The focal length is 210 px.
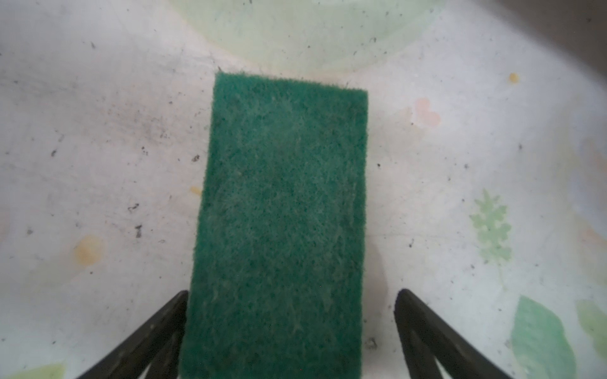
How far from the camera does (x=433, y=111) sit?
4.66 inches

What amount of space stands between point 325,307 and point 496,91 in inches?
5.75

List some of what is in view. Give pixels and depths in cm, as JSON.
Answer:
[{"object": "dark green cleaning sponge", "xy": [282, 213], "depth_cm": 8.8}]

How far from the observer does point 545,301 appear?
0.11m

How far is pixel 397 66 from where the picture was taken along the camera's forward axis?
4.75 inches

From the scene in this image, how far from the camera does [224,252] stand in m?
0.08

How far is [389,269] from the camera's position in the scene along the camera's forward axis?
106 mm

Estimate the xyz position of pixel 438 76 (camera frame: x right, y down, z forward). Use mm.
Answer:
(81, -56, 121)

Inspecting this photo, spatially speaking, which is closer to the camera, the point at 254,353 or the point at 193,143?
the point at 254,353

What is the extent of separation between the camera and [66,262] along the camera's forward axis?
0.321 ft

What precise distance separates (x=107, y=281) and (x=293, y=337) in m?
0.09

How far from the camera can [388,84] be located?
0.12 m

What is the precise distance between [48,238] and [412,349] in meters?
0.17

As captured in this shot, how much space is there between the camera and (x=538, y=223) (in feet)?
0.37

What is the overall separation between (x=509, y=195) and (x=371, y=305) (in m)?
0.09

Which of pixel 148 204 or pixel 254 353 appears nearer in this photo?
pixel 254 353

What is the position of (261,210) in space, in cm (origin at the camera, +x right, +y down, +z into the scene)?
(-1.4, 1.1, 8.7)

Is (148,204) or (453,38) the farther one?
(453,38)
